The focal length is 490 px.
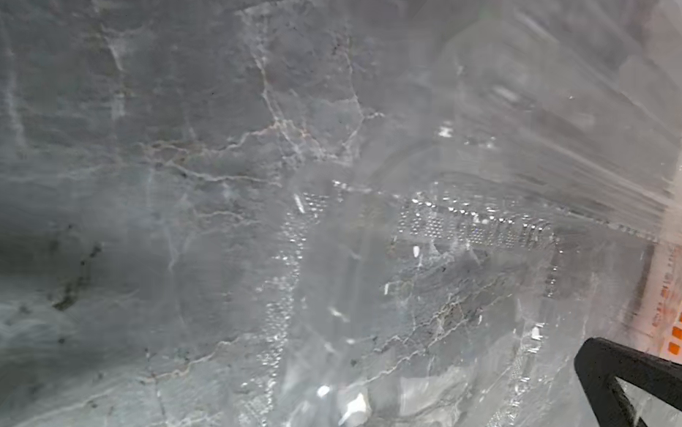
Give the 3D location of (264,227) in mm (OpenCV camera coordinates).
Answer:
(-17, 3, 131)

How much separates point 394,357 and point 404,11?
104mm

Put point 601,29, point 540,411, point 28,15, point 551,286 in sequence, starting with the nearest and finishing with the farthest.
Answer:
point 28,15, point 601,29, point 551,286, point 540,411

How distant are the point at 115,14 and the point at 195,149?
2.7 centimetres

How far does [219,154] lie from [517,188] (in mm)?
120

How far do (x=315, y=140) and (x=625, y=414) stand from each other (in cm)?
14.4

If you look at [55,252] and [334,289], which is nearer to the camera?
[55,252]

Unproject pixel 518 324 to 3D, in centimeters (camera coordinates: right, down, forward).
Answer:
(8.2, 4.8, 21.6)

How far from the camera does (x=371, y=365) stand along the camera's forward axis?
163 mm

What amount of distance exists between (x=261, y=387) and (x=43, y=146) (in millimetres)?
72

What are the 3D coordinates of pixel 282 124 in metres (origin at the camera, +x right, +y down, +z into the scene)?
(-0.012, -0.020, 0.128)

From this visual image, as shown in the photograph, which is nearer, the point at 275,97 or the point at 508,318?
the point at 275,97

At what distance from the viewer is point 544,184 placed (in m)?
0.203

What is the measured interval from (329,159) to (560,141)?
121 mm

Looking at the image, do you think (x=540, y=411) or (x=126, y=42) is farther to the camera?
(x=540, y=411)

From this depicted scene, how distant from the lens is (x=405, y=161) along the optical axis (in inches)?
6.04

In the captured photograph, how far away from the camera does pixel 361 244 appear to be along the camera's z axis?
5.93 inches

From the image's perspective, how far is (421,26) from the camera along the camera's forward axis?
0.479 ft

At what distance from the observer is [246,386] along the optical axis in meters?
0.139

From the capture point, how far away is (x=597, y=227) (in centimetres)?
24.4

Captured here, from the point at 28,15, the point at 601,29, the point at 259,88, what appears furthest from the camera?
the point at 601,29

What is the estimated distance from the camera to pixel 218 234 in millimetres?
125

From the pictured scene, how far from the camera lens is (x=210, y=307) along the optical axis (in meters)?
0.128
